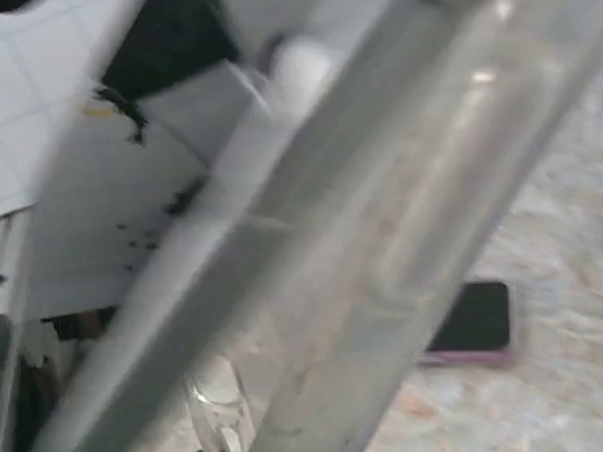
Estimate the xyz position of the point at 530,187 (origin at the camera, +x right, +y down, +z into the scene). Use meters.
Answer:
(0.197, -0.032, 0.559)

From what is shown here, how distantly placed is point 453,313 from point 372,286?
39.3 centimetres

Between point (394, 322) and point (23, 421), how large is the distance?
18.99 inches

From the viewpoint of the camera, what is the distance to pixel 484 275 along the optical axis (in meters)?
0.489

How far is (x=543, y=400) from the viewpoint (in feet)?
1.281

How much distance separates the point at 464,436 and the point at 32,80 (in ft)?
1.888

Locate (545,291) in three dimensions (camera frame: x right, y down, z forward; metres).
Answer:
(0.174, 0.047, 0.462)

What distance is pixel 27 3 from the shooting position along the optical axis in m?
0.225

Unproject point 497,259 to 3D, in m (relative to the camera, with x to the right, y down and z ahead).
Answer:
(0.152, 0.027, 0.499)

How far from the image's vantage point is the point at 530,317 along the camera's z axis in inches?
17.50

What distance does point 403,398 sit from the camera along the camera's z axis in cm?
41.3

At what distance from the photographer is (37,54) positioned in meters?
0.663

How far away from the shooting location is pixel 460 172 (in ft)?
0.226

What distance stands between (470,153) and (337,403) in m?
0.032

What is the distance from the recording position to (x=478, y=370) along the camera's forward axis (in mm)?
419

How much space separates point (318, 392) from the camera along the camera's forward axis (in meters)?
0.074

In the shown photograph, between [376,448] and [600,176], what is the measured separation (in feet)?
1.038
